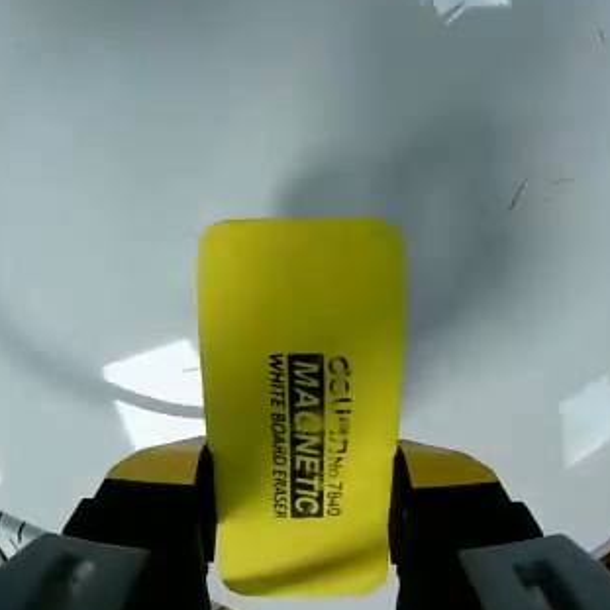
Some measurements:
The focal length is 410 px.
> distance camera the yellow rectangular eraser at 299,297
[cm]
9.0cm
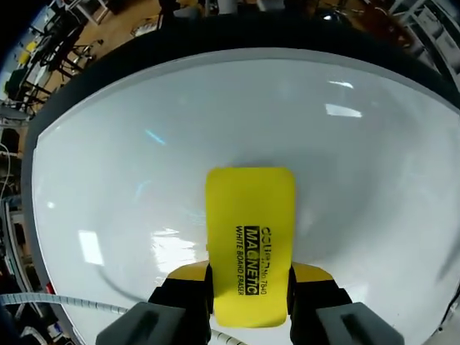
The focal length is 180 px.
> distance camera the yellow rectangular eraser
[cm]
8.8cm
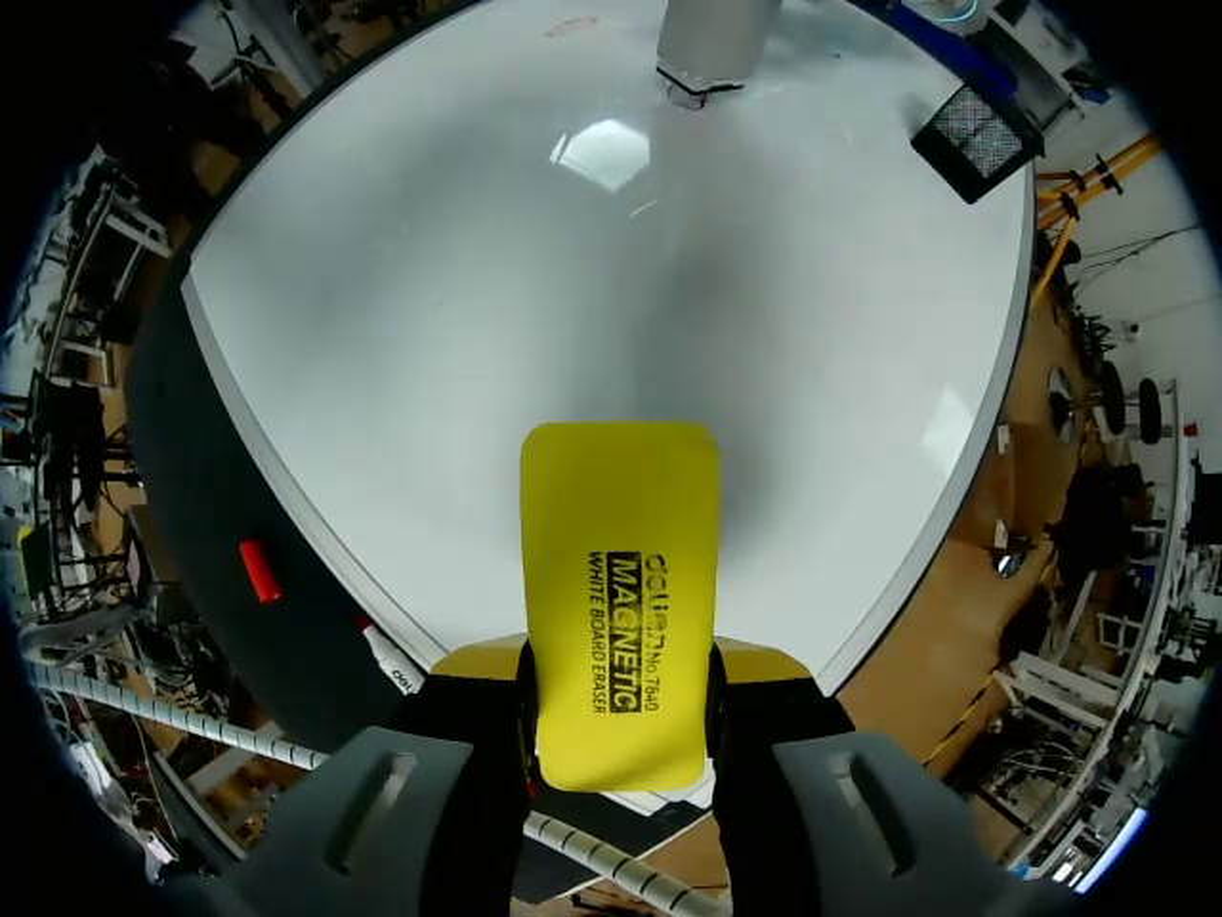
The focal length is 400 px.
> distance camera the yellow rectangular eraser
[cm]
9.2cm
